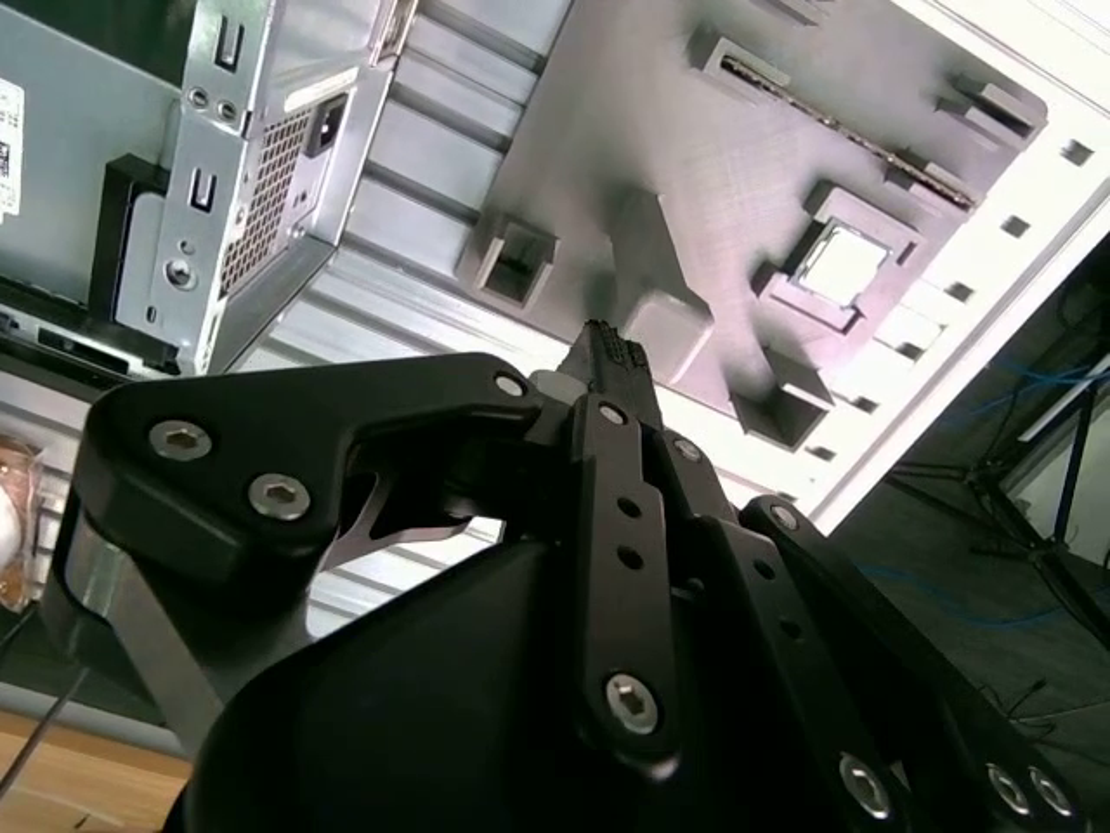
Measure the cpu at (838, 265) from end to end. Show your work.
Actual span: about 3.4 cm
Endpoints: (820, 296), (857, 235)
Apparent span = sqrt((857 - 820)^2 + (296 - 235)^2) = 71 px
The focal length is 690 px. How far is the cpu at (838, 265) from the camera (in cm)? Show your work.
Depth = focal length * actual span / apparent span = 690 * 3.4 / 71 = 33.0 cm
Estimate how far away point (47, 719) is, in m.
0.505
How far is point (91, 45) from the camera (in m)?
0.175
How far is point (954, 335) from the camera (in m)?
0.382
